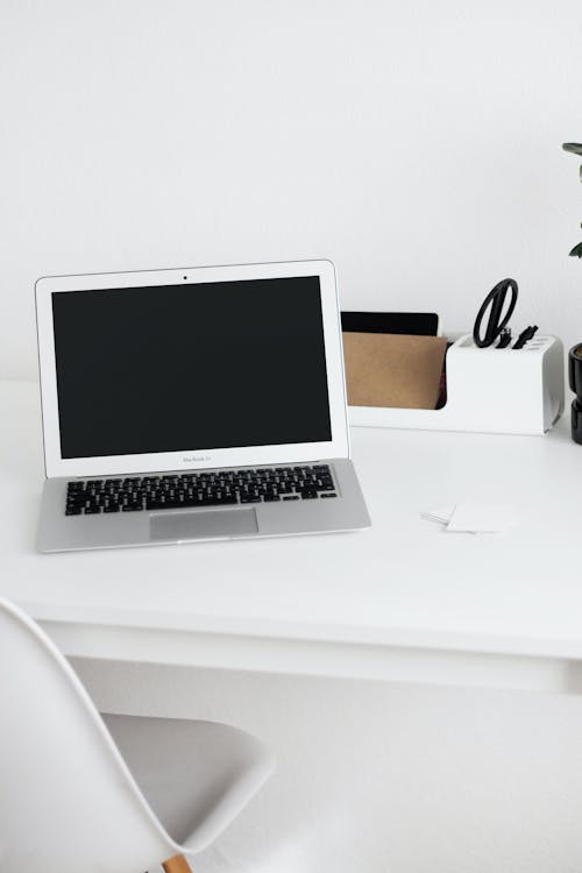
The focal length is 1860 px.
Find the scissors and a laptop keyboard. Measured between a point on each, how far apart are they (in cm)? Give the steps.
Scissors: pixel (495, 313), depth: about 206.2 cm
Laptop keyboard: pixel (198, 489), depth: about 191.8 cm
Offset across the image: about 37.4 cm
Depth offset = 206.2 - 191.8 = 14.4 cm
Straight-line distance = sqrt(offset across the image^2 + depth offset^2) = sqrt(37.4^2 + 14.4^2) = 40.1 cm
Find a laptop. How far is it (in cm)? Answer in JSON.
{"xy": [192, 407], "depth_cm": 195.6}
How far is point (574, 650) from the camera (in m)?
1.61
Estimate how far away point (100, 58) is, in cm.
227.1
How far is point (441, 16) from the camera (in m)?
2.12
